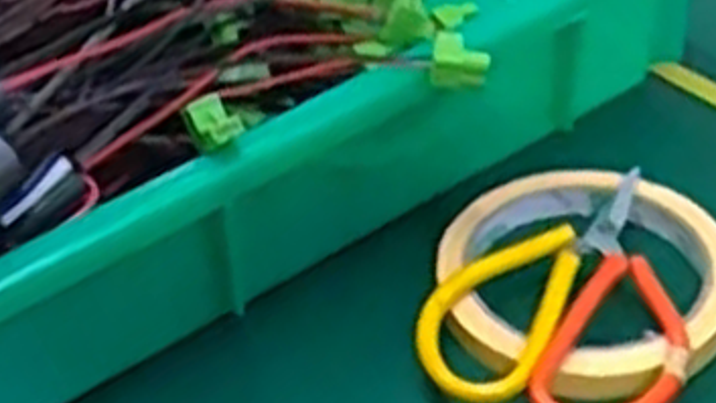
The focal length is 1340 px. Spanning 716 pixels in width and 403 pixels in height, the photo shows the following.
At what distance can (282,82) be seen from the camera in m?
0.447

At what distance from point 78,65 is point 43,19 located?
0.076 ft

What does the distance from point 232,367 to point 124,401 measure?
3.7 centimetres

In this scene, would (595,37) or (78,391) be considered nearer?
(78,391)

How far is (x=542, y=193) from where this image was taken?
482 millimetres

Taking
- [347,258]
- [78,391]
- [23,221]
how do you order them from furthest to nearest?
[347,258] > [78,391] > [23,221]

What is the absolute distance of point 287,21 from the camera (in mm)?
451

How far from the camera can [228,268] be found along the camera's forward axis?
43.6cm

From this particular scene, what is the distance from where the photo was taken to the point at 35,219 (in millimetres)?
390

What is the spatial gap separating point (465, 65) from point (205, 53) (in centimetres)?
8.4

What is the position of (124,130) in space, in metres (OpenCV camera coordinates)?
(-0.072, -0.022, 0.413)

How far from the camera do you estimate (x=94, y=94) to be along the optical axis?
0.408 metres

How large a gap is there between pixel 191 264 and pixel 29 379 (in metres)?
0.060

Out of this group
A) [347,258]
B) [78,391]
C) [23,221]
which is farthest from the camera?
[347,258]

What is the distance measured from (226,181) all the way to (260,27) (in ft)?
0.230

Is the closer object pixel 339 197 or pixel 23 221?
pixel 23 221

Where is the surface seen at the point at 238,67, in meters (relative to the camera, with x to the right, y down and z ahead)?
(-0.040, -0.044, 0.442)

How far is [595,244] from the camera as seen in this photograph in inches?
17.62

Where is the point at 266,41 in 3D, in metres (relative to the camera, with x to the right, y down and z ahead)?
(-0.031, -0.054, 0.447)

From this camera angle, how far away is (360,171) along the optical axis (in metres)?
0.451

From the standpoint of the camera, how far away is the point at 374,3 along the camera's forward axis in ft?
1.464

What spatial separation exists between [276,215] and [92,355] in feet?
0.241

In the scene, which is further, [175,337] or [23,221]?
[175,337]
